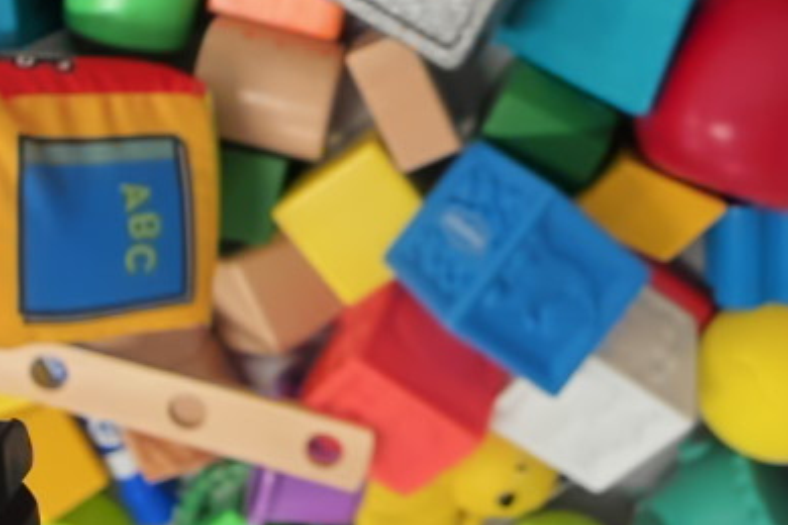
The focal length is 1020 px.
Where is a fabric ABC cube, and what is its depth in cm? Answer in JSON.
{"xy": [57, 200], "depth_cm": 28.6}
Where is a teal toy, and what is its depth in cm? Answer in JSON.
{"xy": [724, 513], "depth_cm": 38.4}
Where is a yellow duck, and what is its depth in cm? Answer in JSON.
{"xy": [441, 501], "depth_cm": 40.3}
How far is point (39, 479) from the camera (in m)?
0.392
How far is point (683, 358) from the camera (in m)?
0.370
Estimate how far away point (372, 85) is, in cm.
33.8
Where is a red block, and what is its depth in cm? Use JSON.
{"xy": [401, 382], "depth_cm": 34.6}
